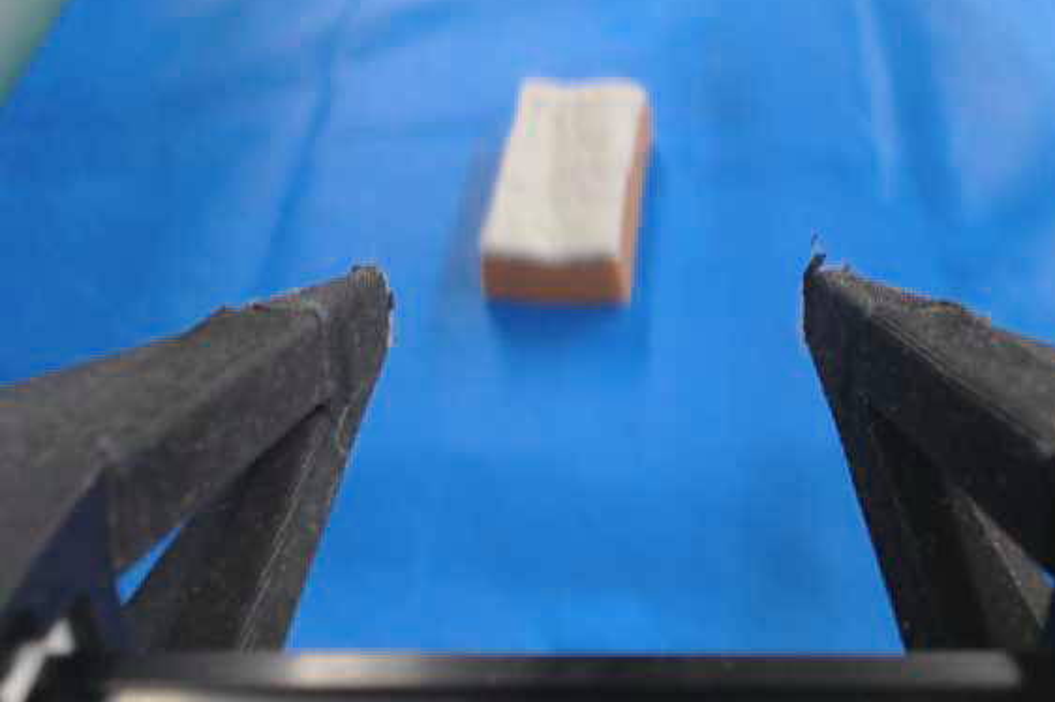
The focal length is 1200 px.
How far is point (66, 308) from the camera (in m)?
0.484
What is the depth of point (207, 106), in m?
0.577
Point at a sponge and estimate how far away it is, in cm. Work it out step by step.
Location: (560, 228)
Endpoints: (497, 181), (641, 199)
Size in pixels = √((641 - 497)² + (199 - 181)²) = 145 px
Actual size ≈ 5.9 cm
Depth = focal length · actual size / size in pixels = 1200 · 5.9 / 145 = 48.8 cm
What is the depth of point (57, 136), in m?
0.567
